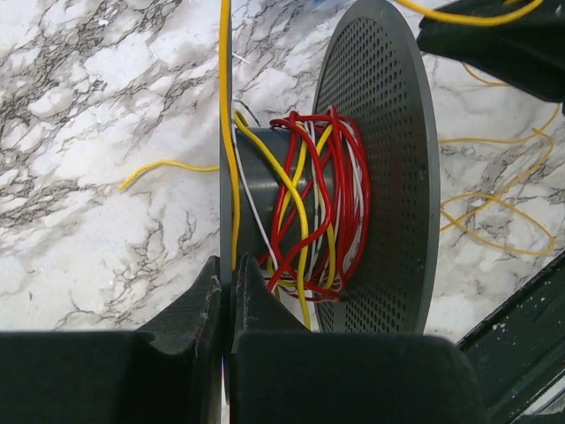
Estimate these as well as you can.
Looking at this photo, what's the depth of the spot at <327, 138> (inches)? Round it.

7 in

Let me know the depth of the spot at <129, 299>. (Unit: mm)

297 mm

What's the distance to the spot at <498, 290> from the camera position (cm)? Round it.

32 cm

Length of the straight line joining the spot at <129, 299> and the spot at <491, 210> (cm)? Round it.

31 cm

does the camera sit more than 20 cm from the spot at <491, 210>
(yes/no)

yes

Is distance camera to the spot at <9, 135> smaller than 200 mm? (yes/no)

no

